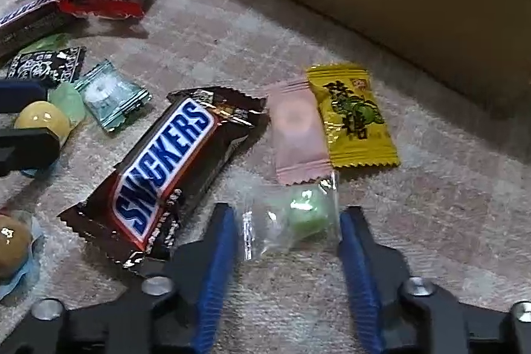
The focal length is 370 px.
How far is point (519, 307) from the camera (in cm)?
6.5
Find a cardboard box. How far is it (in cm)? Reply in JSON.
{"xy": [480, 8], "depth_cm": 12.0}
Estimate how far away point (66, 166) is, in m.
0.14
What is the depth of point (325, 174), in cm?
13.7
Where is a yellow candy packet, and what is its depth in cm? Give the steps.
Position in the image: (356, 130)
Edge pixels: (323, 124), (379, 108)
Apparent span = sqrt((379 - 323)**2 + (124 - 108)**2) = 58 px
Physical span ~ 2.4 cm
Distance from the camera = focal length * physical span / apparent span = 370 * 2.4 / 58 = 15.3 cm
